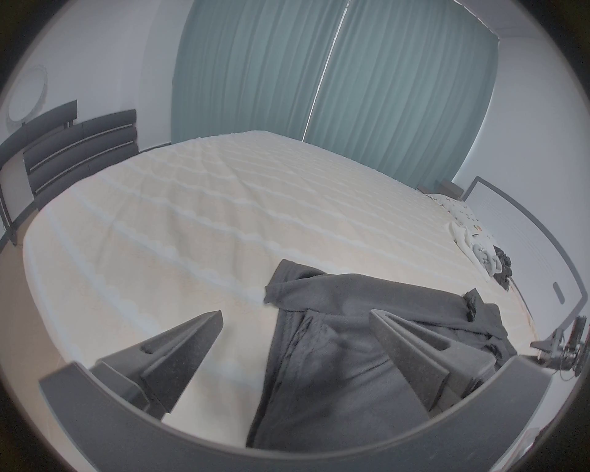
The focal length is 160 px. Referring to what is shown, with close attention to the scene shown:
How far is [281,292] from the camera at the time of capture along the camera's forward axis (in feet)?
0.511

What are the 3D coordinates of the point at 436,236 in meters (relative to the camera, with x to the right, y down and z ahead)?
(0.514, -0.001, 0.459)

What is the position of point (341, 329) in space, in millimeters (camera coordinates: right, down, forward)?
(47, 93, 142)

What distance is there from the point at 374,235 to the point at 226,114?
1869mm

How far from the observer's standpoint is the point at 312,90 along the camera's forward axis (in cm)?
111.8

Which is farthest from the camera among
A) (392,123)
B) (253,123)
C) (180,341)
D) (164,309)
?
(253,123)

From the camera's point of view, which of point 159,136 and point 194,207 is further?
point 159,136

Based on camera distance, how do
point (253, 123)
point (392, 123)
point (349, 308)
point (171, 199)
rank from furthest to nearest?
point (253, 123) > point (392, 123) > point (171, 199) > point (349, 308)

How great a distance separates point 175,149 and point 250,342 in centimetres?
61.0

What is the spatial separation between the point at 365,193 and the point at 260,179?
1.242 feet

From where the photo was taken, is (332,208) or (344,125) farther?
(344,125)

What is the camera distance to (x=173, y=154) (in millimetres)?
387

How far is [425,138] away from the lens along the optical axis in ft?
3.778

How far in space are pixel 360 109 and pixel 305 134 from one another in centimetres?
56.7

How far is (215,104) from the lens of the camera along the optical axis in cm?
128.6

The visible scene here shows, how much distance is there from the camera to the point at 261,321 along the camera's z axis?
14.4 centimetres

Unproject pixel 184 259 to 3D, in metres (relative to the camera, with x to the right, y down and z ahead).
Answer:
(-0.130, 0.027, 0.165)

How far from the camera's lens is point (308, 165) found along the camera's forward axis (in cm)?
59.1

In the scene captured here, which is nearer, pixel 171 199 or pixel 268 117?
pixel 171 199

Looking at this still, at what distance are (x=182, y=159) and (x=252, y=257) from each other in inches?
15.99

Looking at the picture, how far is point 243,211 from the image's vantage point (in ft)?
0.868

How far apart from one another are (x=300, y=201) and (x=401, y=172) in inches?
65.80

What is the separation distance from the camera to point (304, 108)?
4.023 ft
